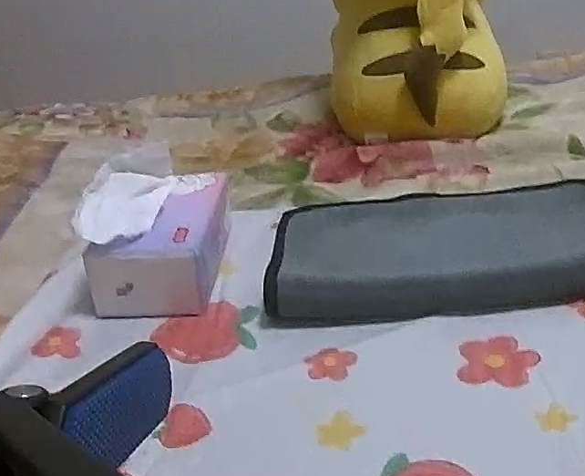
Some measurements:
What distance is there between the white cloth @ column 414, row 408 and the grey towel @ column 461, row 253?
17.2 cm

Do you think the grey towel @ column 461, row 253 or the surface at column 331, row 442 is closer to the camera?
The surface at column 331, row 442

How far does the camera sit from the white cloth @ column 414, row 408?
39.4 cm

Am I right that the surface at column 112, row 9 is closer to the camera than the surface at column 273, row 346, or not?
Nope

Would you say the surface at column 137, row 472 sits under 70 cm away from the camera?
Yep

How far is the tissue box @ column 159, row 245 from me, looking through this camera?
49.8 cm

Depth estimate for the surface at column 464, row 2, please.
77.9 cm

